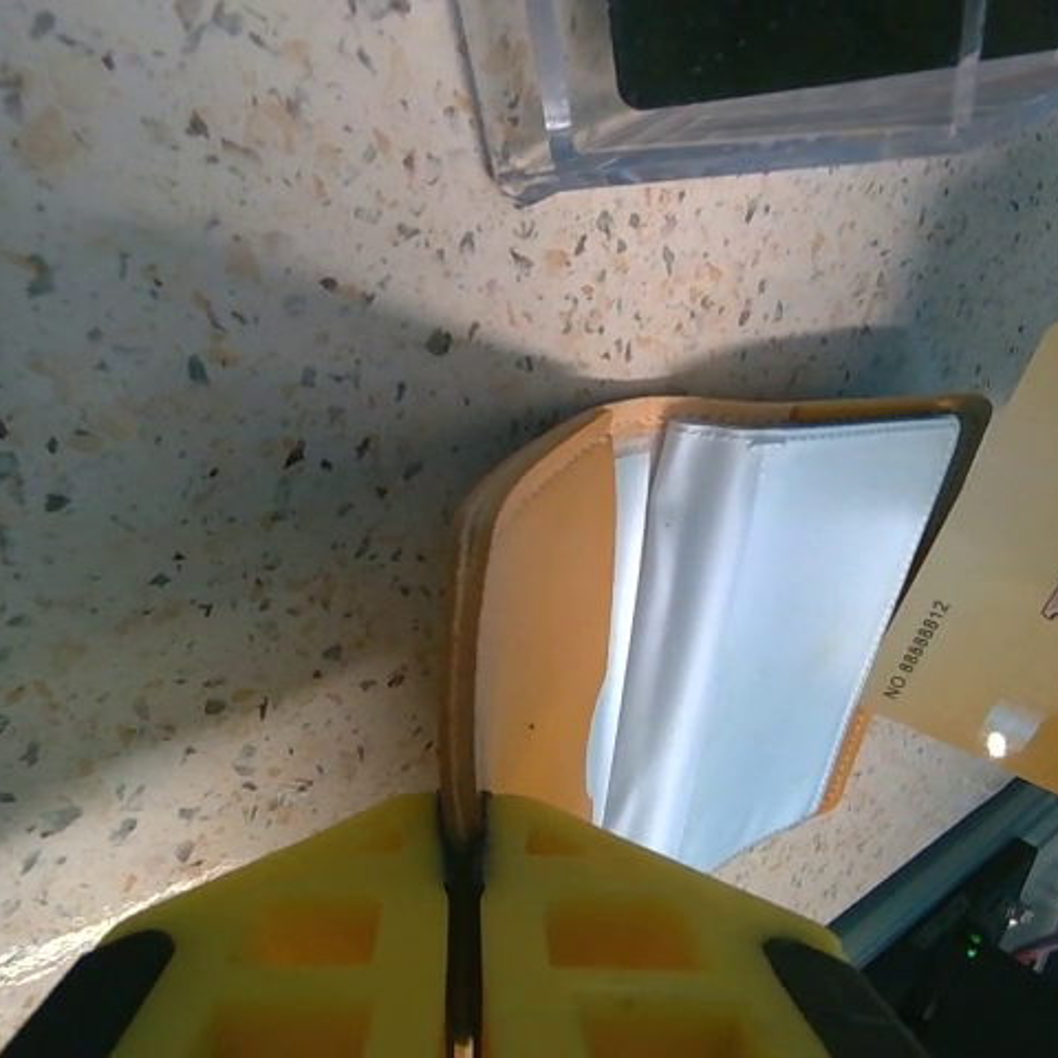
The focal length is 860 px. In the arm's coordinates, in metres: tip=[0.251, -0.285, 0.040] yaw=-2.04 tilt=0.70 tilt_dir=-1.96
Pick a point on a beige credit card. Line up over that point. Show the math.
Beige credit card: pixel (1050, 596)
Going straight down, the gripper lands at: (323, 715)
Offset right in the image ≈ 0.127 m
Offset up in the image ≈ -0.007 m (as if seen from straight overhead; perspective puts the point's pixel above the landing spot)
Image right, in the arm's axes = (cos(yaw), sin(yaw)) = (cos(-2.04), sin(-2.04)) = (-0.452, -0.892)
Image up, in the arm's axes = (-sin(yaw), cos(yaw)) = (0.892, -0.452)
Move = offset right * image right + offset up * image up = 0.127 * (-0.452, -0.892) + (-0.007) * (0.892, -0.452) = (-0.064, -0.110) m
Target = tip + move = (0.251, -0.285) + (-0.064, -0.110) = (0.187, -0.395) m
Length of the move = sqrt((-0.064)^2 + (-0.110)^2) = 0.127 m
Already lined up (within 0.02 m)? 0.127 >= 0.02, so no
